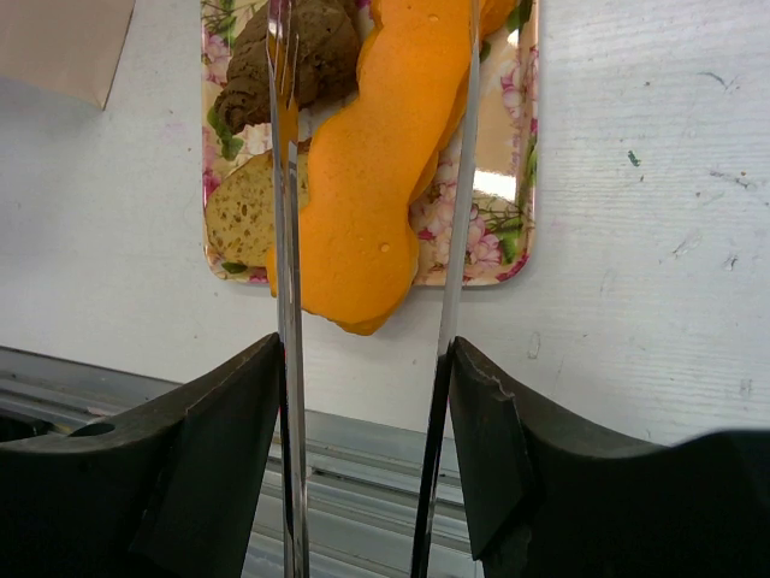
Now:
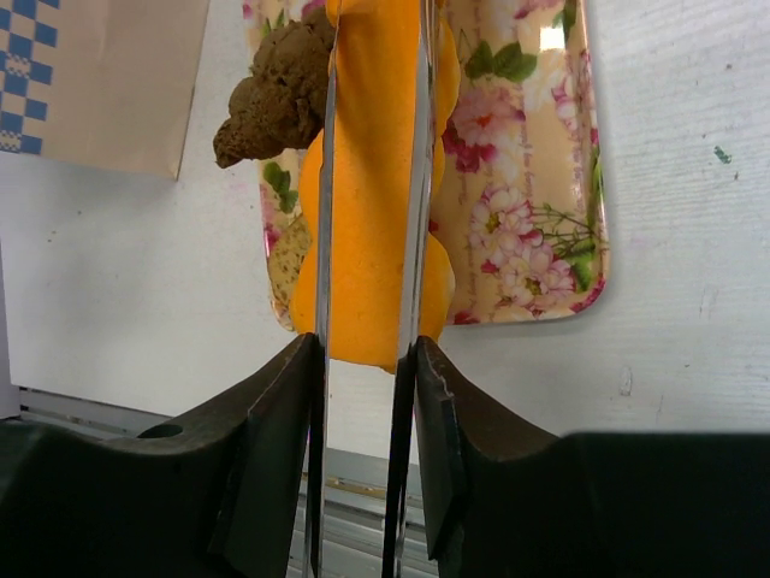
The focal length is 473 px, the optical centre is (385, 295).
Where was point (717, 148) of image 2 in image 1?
[630, 152]
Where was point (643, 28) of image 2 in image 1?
[584, 36]
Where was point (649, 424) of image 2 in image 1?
[549, 384]
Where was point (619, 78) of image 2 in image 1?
[559, 78]
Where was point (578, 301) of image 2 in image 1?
[503, 272]
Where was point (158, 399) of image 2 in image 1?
[61, 342]
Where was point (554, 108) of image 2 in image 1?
[500, 95]
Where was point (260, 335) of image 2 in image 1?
[187, 282]
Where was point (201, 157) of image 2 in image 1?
[135, 88]
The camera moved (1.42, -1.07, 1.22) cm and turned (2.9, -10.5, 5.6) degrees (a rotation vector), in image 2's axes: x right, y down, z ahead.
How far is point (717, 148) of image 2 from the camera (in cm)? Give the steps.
Match in image 1: (630, 152)
Lens distortion: small
Without the rotation = (630, 152) rotated by (-2.9, 10.5, -5.6) degrees = (731, 132)
Disparity in y = 132 − 148 = -16 px
Pixels from centre = 132 − 295 = -163 px
Depth = (focal length × move down − pixels from centre × move ahead) ÷ disparity = (473 × (-1.07) − (-163) × 1.22) ÷ (-16) = (-506.11 − (-198.86)) ÷ (-16) = -307.25 ÷ (-16) = 19.2 cm
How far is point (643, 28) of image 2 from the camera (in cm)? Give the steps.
Match in image 1: (584, 36)
Lens distortion: small
Without the rotation = (584, 36) rotated by (-2.9, 10.5, -5.6) degrees = (660, 20)
Disparity in x = 660 − 643 = 17 px
Pixels from centre = 660 − 385 = 275 px
Depth = (focal length × move right − pixels from centre × move ahead) ÷ disparity = (473 × 1.42 − 275 × 1.22) ÷ 17 = (671.66 − 335.5) ÷ 17 = 336.16 ÷ 17 = 19.8 cm
